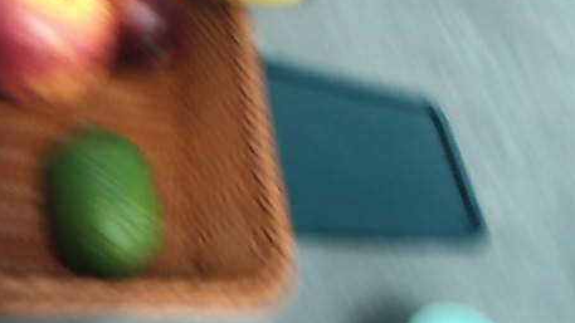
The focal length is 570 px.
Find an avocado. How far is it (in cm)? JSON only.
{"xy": [105, 220], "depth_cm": 26.5}
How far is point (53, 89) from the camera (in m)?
0.30
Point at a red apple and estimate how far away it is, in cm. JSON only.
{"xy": [145, 0], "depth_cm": 33.3}
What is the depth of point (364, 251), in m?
0.43
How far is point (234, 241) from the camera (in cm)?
32.6
